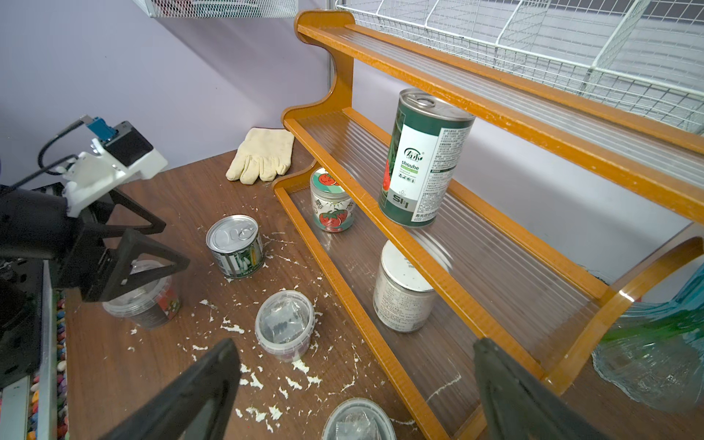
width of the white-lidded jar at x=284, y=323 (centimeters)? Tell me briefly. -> It measures about 7 cm.
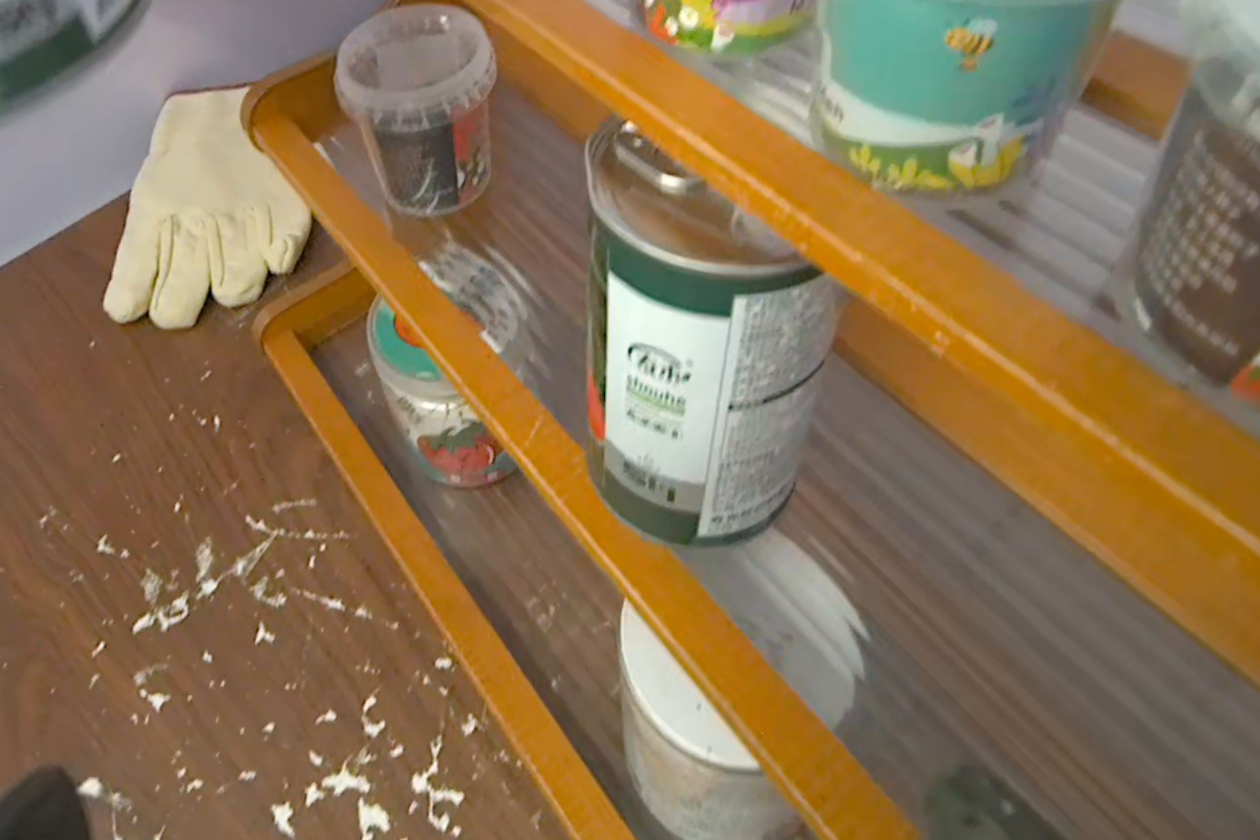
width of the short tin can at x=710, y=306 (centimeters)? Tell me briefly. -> It measures about 6 cm.
